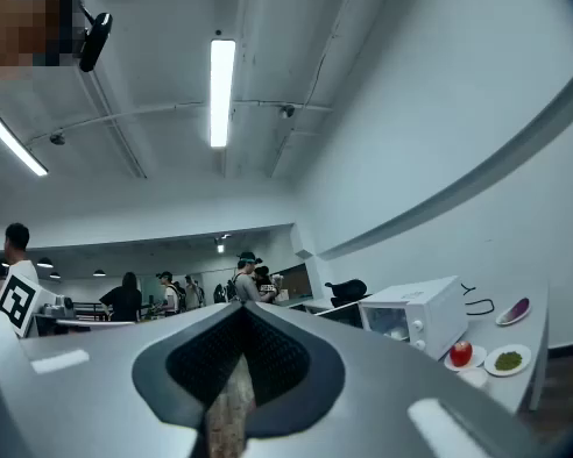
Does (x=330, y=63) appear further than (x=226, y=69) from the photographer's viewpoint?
Yes

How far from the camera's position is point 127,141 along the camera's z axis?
1.729 metres

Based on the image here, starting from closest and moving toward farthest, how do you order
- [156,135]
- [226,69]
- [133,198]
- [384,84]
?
[226,69] → [384,84] → [156,135] → [133,198]

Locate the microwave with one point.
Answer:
(415, 315)

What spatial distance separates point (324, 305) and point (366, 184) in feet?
5.160

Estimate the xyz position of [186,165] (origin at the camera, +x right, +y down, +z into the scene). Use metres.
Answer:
(-1.790, -1.168, 2.729)

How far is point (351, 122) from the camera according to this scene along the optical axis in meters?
1.862

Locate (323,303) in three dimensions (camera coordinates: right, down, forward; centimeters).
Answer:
(52.0, 101.9, 234.7)

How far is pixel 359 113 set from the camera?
1.720 metres

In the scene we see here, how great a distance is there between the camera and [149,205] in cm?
240.2

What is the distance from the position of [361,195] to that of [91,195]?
14.463ft

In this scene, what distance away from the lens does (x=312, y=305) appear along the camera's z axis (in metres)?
2.467

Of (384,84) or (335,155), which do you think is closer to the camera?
(384,84)

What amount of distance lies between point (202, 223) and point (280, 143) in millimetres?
1852

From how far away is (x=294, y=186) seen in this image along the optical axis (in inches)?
135.72

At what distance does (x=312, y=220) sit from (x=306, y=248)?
0.489 metres

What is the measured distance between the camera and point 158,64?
107.5 centimetres

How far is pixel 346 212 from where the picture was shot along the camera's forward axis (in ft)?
7.445
